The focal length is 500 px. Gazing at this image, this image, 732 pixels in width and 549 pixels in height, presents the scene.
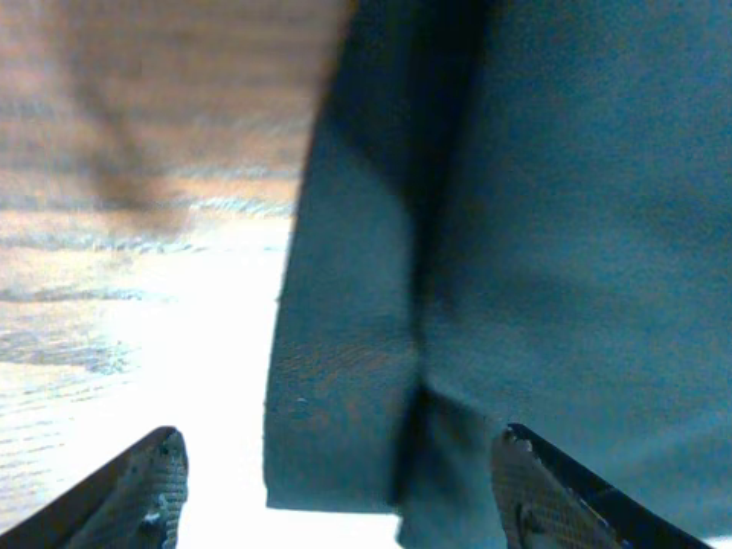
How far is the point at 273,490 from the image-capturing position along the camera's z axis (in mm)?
168

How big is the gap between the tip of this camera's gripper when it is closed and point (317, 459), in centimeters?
8.1

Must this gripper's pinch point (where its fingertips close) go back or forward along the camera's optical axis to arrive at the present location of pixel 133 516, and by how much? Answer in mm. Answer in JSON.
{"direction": "back", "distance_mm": 22}

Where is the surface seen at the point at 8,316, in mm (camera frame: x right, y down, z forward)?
(-95, 11, 126)

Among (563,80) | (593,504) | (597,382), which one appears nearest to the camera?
(593,504)

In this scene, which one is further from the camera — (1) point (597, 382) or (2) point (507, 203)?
(1) point (597, 382)

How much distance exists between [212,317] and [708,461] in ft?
0.710

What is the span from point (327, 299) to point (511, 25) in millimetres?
91

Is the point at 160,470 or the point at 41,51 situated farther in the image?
the point at 41,51

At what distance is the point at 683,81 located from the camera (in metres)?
0.144

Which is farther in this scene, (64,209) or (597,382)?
(597,382)

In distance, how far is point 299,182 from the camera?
0.140m

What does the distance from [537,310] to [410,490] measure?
81mm

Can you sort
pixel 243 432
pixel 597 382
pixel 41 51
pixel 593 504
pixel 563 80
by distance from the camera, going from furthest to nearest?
pixel 597 382 → pixel 243 432 → pixel 563 80 → pixel 41 51 → pixel 593 504

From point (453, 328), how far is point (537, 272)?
0.031 meters

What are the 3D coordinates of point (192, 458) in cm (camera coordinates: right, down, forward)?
(-5.6, 5.9, 15.5)

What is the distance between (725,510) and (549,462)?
0.746 ft

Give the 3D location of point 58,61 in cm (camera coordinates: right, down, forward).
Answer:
(-7.3, -5.1, 11.3)

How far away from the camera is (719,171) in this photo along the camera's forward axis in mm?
159

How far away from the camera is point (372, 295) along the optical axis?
156mm

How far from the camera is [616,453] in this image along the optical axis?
20.1 centimetres

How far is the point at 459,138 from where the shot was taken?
0.468 ft

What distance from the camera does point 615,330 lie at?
0.566 ft

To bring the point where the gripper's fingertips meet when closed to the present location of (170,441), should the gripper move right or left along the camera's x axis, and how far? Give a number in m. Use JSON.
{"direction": "left", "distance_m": 0.030}

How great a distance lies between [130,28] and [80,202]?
4.5 centimetres

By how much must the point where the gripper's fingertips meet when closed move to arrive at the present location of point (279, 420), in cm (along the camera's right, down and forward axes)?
(-2.2, 1.4, 6.6)

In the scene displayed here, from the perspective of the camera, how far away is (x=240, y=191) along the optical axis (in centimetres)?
13.5
